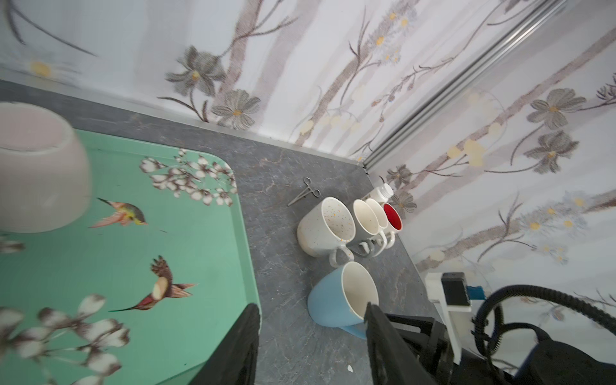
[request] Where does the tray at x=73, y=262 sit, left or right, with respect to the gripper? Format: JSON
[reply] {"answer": "left"}
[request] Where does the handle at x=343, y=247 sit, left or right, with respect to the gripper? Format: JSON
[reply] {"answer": "right"}
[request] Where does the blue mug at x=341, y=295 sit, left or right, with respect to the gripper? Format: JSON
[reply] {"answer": "right"}
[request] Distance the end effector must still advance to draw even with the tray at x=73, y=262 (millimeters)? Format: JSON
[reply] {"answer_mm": 112}
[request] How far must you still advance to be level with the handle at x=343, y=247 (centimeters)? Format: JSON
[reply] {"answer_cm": 24.9}
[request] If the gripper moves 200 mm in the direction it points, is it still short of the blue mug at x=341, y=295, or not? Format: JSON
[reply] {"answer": false}
